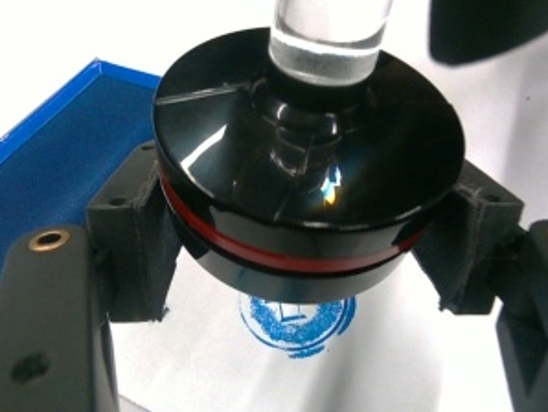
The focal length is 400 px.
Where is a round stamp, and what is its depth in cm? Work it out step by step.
Location: (293, 328)
Edges: (246, 325), (345, 329)
Size in pixels = √((345 - 246)² + (329 - 325)²) = 99 px
True size ≈ 3.5 cm
Distance = focal length × true size / size in pixels = 400 × 3.5 / 99 = 14.1 cm
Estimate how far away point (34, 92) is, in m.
0.238
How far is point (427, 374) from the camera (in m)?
0.127
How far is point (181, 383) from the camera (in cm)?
13.2
